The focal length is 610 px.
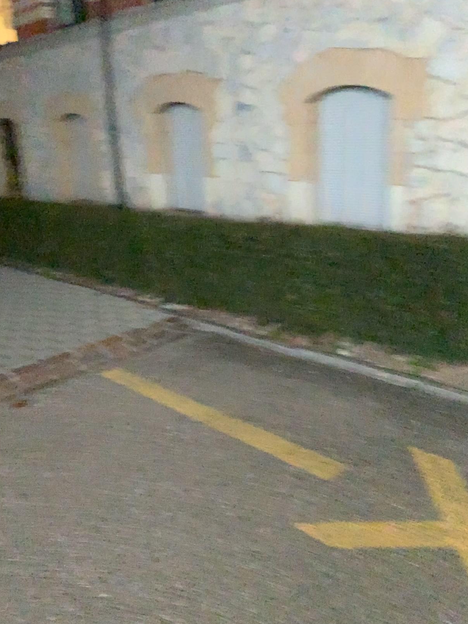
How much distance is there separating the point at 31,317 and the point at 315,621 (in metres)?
3.65

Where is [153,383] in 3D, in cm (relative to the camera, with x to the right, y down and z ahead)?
(-50, 45, 383)

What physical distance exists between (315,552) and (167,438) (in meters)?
1.14

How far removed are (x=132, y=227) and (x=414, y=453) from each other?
2.98 metres

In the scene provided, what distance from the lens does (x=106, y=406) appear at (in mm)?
3584

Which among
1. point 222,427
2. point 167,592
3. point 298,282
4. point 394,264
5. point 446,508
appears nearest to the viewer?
point 167,592

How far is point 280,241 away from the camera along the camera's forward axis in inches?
155

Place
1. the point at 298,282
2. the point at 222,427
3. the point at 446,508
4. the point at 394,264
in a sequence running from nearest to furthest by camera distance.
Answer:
1. the point at 446,508
2. the point at 222,427
3. the point at 394,264
4. the point at 298,282

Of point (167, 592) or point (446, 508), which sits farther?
point (446, 508)

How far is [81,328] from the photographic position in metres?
4.73

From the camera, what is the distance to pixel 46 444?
3.19m

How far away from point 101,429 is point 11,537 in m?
0.91

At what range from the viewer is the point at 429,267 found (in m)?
3.41

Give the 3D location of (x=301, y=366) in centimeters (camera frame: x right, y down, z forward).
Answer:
(42, 34, 391)

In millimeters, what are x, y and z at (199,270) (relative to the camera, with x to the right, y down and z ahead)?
(-254, -307, 4543)

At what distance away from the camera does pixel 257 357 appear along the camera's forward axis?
409 centimetres

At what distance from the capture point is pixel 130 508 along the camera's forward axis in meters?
2.58

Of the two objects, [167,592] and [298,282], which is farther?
[298,282]

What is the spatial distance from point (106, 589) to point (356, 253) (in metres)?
2.31

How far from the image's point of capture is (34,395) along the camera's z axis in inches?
150

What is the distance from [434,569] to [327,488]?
58 centimetres

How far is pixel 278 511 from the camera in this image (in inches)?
97.6
